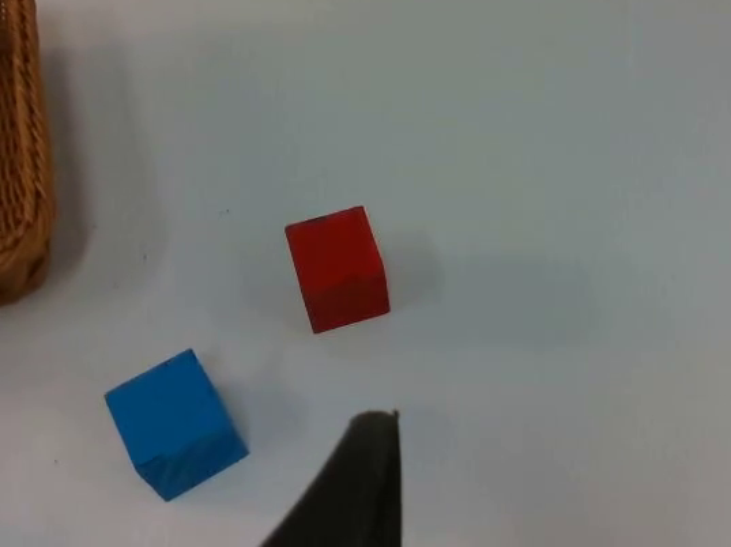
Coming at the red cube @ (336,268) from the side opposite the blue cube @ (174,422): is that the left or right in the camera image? Right
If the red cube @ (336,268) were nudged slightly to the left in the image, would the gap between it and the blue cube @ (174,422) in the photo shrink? Yes
